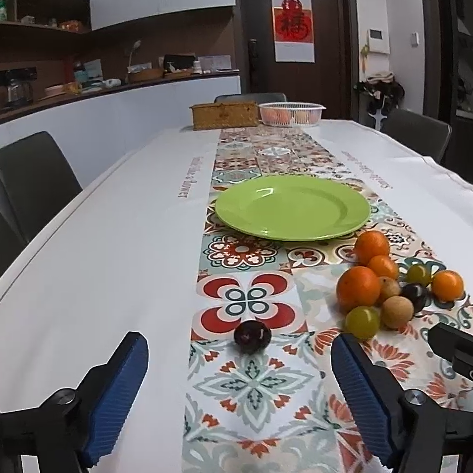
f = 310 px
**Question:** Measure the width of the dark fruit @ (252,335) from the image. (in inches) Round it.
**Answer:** 1 in

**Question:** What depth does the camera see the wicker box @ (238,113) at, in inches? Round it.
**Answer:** 42 in

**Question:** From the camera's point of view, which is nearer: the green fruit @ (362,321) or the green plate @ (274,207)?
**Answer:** the green fruit

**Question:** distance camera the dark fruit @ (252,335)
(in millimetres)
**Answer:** 225 mm

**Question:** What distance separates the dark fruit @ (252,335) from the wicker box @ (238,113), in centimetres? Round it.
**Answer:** 105 cm

